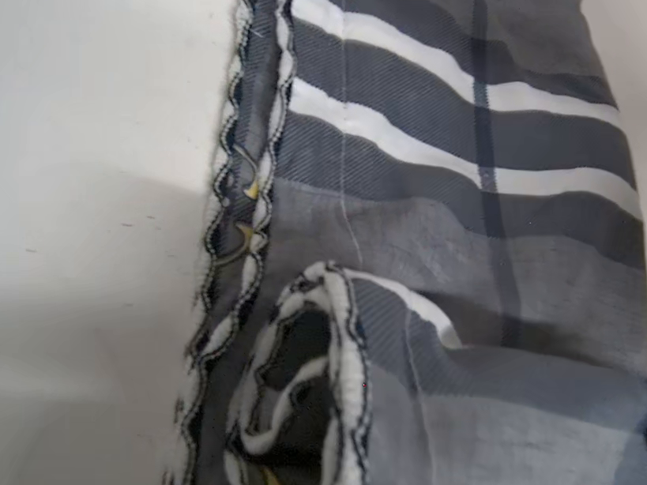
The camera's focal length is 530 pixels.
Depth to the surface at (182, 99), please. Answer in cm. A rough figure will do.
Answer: 17 centimeters.
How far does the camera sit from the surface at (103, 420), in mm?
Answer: 126 millimeters.
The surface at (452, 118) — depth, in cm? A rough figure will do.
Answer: 21 centimeters.
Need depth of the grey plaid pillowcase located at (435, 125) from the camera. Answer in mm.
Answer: 200 millimeters.
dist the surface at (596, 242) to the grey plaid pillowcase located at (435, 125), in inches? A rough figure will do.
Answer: 3 inches.
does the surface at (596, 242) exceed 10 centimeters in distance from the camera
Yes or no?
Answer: Yes.
